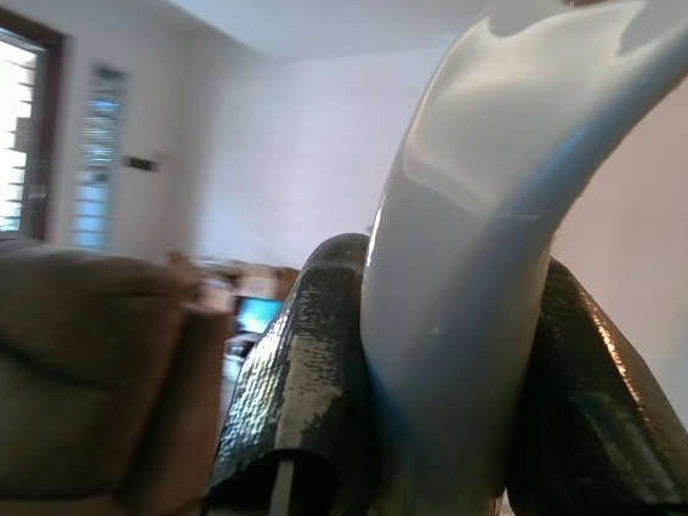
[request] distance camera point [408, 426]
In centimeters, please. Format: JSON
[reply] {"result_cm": 6.1}
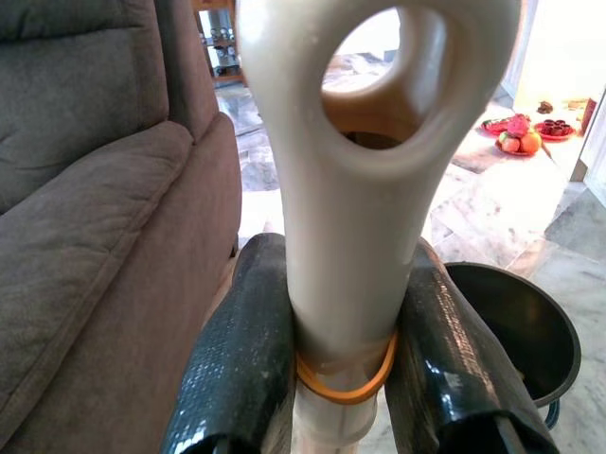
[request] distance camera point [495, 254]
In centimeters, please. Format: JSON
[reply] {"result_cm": 110.5}
